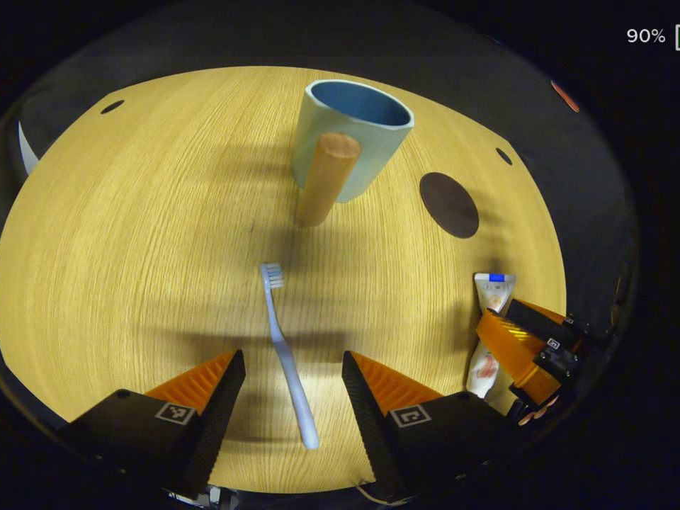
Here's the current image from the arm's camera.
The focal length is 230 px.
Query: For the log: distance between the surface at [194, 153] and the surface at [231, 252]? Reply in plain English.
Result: The estimated distance from the surface at [231, 252] to the surface at [194, 153] is 12.7 centimeters.
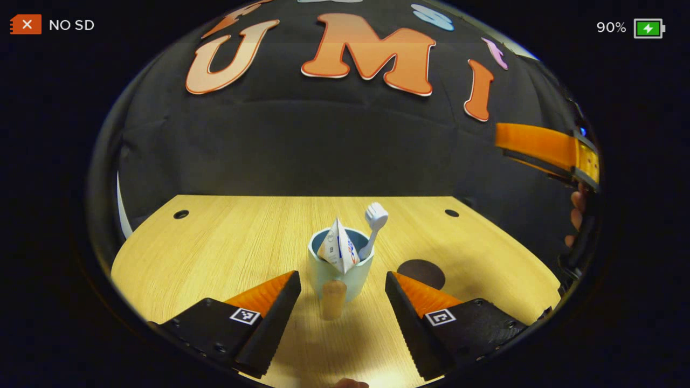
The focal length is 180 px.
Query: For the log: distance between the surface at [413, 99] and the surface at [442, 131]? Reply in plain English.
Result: The estimated distance from the surface at [442, 131] to the surface at [413, 99] is 16.1 centimeters.
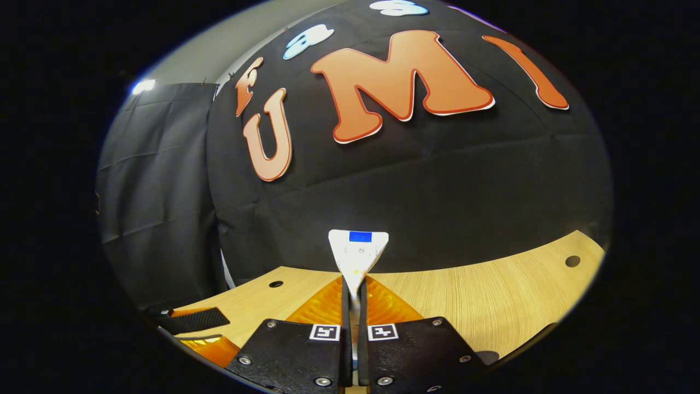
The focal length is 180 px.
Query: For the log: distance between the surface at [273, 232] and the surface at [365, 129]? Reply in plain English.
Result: The estimated distance from the surface at [365, 129] to the surface at [273, 232] is 49.0 centimeters.
